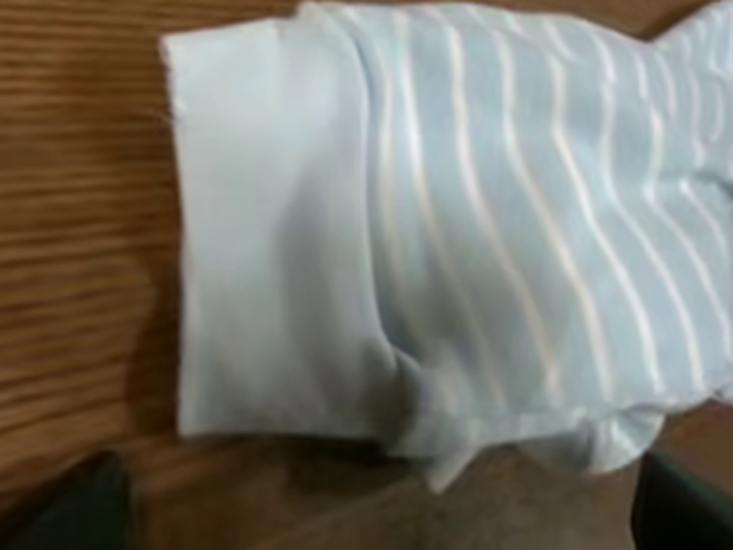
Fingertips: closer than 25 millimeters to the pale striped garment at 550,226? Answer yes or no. no
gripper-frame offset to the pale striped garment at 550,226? 30 millimeters to the right, 22 millimeters up, 41 millimeters forward
